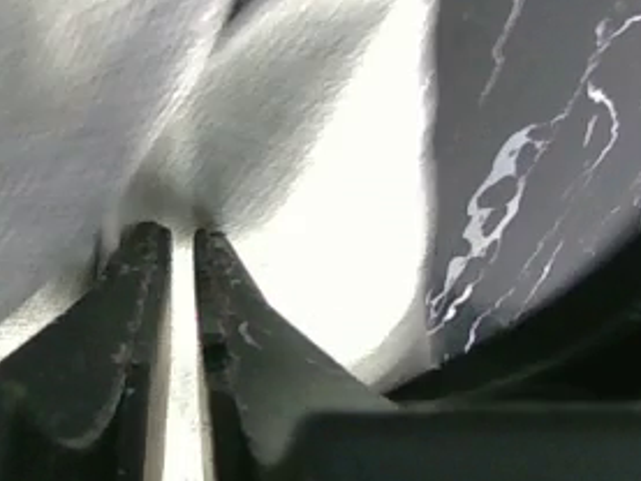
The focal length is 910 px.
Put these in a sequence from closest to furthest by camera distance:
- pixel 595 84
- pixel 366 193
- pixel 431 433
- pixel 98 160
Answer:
pixel 431 433 < pixel 98 160 < pixel 366 193 < pixel 595 84

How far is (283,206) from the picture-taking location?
5.92 inches

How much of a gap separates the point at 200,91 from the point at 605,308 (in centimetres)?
10.3

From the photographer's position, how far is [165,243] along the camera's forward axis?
13.5cm

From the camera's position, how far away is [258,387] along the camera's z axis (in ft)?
0.271

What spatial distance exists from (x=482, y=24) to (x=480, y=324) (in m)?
0.124

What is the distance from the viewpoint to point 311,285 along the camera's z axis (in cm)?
17.2

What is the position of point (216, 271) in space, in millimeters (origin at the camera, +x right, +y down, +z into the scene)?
(-14, 4, 123)

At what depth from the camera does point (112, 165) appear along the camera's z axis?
13.3cm

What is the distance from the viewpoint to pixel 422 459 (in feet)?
0.140

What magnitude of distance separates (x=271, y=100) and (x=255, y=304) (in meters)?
0.041

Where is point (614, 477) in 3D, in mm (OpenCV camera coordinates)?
(10, 8, 35)

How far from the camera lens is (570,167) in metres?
0.271

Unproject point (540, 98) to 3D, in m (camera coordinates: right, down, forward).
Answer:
(0.055, -0.036, 0.234)

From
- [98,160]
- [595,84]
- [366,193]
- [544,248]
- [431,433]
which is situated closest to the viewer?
[431,433]

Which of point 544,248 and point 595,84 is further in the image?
point 544,248

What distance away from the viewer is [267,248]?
155mm

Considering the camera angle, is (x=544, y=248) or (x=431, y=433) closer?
(x=431, y=433)

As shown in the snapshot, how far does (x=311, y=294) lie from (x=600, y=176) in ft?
0.481

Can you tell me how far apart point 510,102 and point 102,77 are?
0.128 meters

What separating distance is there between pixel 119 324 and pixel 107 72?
4.2 centimetres

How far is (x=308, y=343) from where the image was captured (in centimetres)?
9.8
